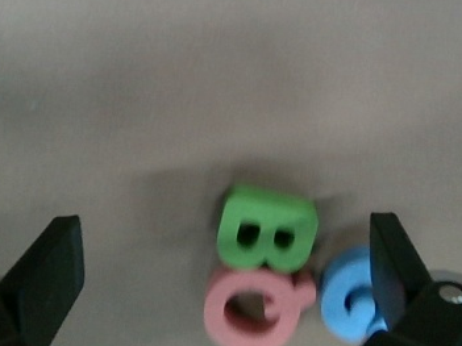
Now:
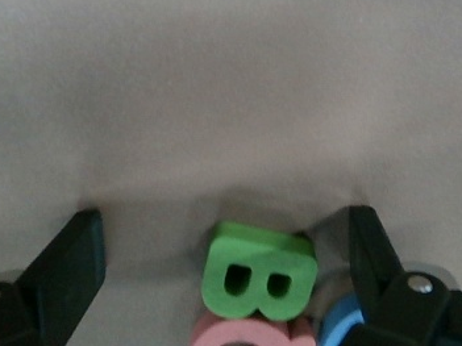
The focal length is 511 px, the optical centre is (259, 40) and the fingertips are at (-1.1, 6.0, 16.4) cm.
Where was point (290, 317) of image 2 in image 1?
[294, 268]
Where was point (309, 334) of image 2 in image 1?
[311, 284]
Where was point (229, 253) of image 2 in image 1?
[240, 212]
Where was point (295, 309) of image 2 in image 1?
[298, 261]
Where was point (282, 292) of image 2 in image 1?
[287, 246]
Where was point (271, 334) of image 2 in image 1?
[278, 286]
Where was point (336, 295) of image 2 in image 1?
[335, 250]
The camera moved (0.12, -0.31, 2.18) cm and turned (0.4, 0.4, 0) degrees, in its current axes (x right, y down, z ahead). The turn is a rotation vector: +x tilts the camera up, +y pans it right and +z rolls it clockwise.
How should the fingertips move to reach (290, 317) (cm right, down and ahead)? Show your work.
In image 1: (294, 268)
Lens distortion: small
Corrected for the turn = (294, 268) rotated by (-0.4, -0.4, 0) degrees = (291, 272)
Shift in y = 272 - 317 = -45 px
Pixels from centre = 272 - 40 = 232 px
Depth = (focal length × move down - pixels from centre × move ahead) / shift = (511 × (-0.31) - 232 × 2.18) / (-45) = (-158.41 - 505.76) / (-45) = -664.17 / (-45) = 14.8 cm
Right of the camera = (x - centre x) × depth / focal length = (290 - 259) × 14.8 / 511 = 0.9 cm
Down from the camera = (y - centre y) × depth / focal length = (317 - 40) × 14.8 / 511 = 8.0 cm
From the fingertips = (right, down, depth) - fingertips = (0.9, 8.0, 14.8) - (-1.1, 6.0, 16.4) = (2.0, 2.0, -1.6) cm
Between the fingers? no
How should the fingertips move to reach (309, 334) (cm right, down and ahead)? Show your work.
In image 1: (311, 284)
Lens distortion: small
Corrected for the turn = (311, 284) rotated by (-0.4, -0.4, 0) degrees = (308, 288)
Shift in y = 288 - 334 = -46 px
Pixels from centre = 288 - 40 = 248 px
Depth = (focal length × move down - pixels from centre × move ahead) / shift = (511 × (-0.31) - 248 × 2.18) / (-46) = (-158.41 - 540.64) / (-46) = -699.05 / (-46) = 15.2 cm
Right of the camera ≈ 1.5 cm
Down from the camera ≈ 8.9 cm
From the fingertips = (right, down, depth) - fingertips = (1.5, 8.9, 15.2) - (-1.1, 6.0, 16.4) = (2.6, 2.9, -1.2) cm
Between the fingers? no
